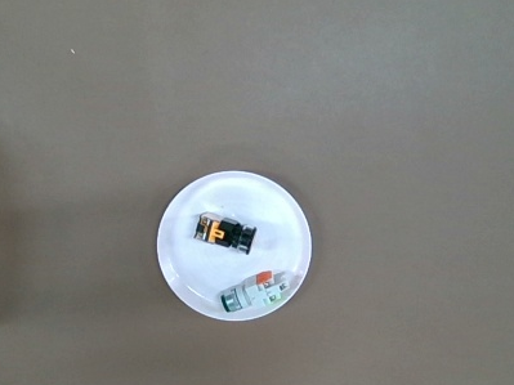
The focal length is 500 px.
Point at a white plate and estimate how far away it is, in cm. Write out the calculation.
Position in the image: (183, 265)
Edges: (157, 246), (312, 246)
Apparent span = 312 - 157 = 155 px
Actual span ≈ 18.6 cm
Depth = focal length * actual span / apparent span = 500 * 18.6 / 155 = 60.0 cm
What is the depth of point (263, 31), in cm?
55.3
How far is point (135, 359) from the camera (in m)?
0.656
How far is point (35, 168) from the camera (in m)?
0.599
